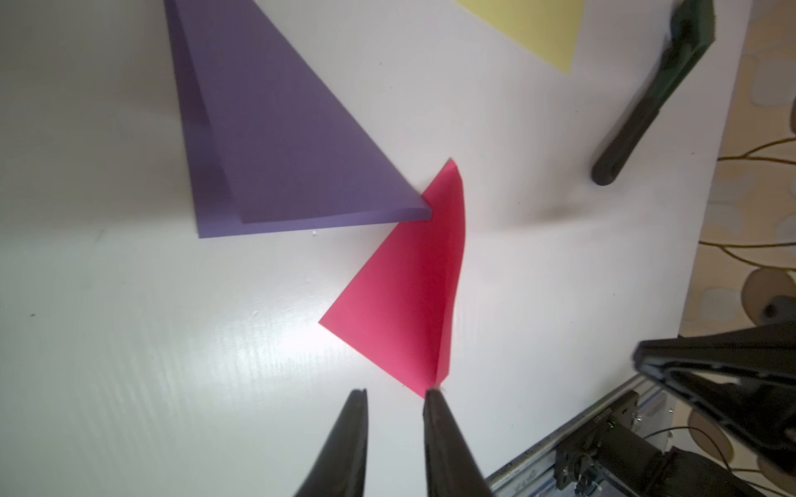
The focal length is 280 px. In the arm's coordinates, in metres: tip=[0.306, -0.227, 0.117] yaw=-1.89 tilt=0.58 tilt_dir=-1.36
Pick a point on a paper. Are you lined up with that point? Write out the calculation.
Paper: pixel (236, 56)
Where the gripper would land: (320, 302)
Offset right in the image ~ -0.037 m
Offset up in the image ~ 0.127 m
Image right, in the arm's axes = (cos(yaw), sin(yaw)) = (cos(-1.89), sin(-1.89)) = (-0.314, -0.949)
Image up, in the arm's axes = (-sin(yaw), cos(yaw)) = (0.949, -0.314)
Move = offset right * image right + offset up * image up = -0.037 * (-0.314, -0.949) + 0.127 * (0.949, -0.314) = (0.132, -0.005) m
New position = tip + move = (0.306, -0.227) + (0.132, -0.005) = (0.438, -0.232) m
Length of the move = sqrt(0.132**2 + (-0.005)**2) = 0.132 m
Lined up (within 0.02 m)? 0.132 >= 0.02, so no
